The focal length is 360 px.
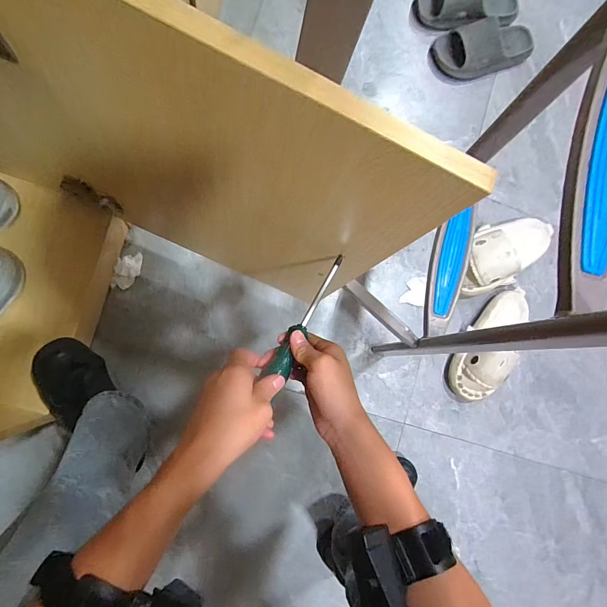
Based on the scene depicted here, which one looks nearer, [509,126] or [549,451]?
[509,126]

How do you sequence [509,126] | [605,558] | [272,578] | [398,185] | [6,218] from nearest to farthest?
[398,185], [509,126], [6,218], [272,578], [605,558]

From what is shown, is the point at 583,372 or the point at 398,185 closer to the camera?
the point at 398,185

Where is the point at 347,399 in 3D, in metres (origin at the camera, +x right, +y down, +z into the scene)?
(0.042, 0.094, 0.334)

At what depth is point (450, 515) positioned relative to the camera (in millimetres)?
790

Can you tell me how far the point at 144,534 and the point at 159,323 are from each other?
55.4cm

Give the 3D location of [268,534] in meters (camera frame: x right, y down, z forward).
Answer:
(-0.074, 0.495, 0.712)

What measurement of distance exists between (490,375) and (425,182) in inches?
25.67

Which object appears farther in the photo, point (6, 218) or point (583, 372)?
point (583, 372)

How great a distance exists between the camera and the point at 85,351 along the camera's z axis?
56.8 centimetres

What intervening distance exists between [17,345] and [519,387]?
1043mm

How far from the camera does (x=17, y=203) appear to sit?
2.019 feet

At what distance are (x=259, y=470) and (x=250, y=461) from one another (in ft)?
0.089

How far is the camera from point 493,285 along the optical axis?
825mm

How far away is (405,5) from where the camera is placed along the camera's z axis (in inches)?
35.73

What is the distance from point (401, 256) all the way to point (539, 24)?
0.710 metres

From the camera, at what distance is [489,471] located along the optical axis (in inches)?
31.96

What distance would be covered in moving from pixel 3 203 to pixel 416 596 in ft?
2.489

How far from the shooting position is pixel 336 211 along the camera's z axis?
1.112 feet

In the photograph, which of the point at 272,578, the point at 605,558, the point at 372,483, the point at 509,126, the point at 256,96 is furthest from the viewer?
the point at 605,558

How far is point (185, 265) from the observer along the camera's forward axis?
75.7cm

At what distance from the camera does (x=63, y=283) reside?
0.611 m

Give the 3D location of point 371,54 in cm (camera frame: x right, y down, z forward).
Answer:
(15.6, -57.0, 88.9)
